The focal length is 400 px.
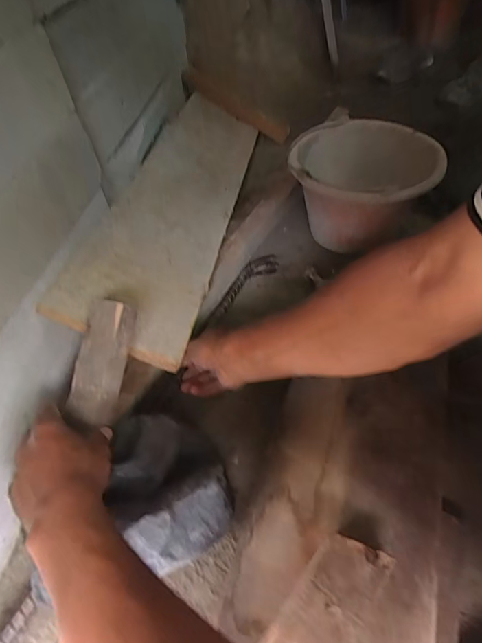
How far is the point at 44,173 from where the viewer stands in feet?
1.599

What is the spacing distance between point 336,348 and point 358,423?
0.146 metres

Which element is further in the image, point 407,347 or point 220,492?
point 220,492

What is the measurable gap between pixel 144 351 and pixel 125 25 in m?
0.625

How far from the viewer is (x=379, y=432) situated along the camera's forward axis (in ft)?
1.503

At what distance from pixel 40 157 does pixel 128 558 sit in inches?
17.50

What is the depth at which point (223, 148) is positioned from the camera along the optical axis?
0.868 metres

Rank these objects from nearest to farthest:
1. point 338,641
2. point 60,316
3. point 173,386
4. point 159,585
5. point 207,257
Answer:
point 159,585 < point 338,641 < point 60,316 < point 173,386 < point 207,257

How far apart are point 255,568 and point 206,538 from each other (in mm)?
78

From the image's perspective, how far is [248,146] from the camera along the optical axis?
924 mm

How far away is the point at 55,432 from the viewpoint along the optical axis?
358mm

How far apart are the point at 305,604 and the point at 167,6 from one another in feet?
3.490

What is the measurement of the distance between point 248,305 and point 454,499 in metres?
0.409

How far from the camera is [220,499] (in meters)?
0.460

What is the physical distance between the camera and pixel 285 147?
1002 mm

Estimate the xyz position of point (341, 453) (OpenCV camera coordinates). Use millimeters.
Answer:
(112, 146, 442)

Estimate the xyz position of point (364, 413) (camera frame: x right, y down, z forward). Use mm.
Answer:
(145, 108, 467)

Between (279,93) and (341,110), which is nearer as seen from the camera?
(341,110)

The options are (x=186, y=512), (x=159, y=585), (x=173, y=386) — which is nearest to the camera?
(x=159, y=585)

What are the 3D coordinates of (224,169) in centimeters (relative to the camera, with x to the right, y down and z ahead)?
(-3.3, -31.5, 82.4)

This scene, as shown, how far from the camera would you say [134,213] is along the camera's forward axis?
635 mm

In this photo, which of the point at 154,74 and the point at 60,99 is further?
the point at 154,74

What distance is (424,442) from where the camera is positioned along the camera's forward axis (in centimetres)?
45.9
